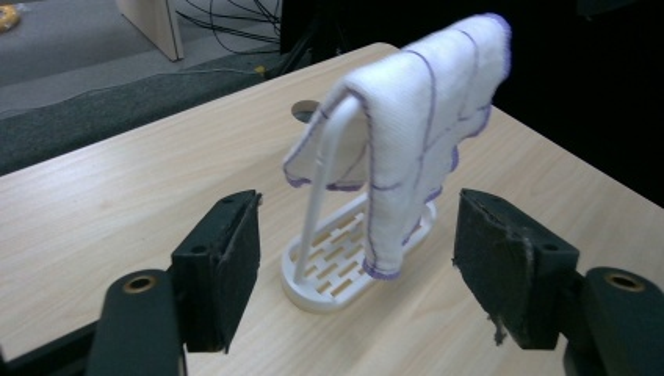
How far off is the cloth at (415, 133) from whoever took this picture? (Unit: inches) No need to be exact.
6in
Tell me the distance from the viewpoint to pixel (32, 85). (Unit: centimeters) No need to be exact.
129cm
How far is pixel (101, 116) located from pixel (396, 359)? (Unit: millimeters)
1385mm
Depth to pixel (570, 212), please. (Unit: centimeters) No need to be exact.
39cm
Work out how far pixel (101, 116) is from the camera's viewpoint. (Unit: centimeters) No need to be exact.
124cm
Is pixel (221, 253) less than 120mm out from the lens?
Yes
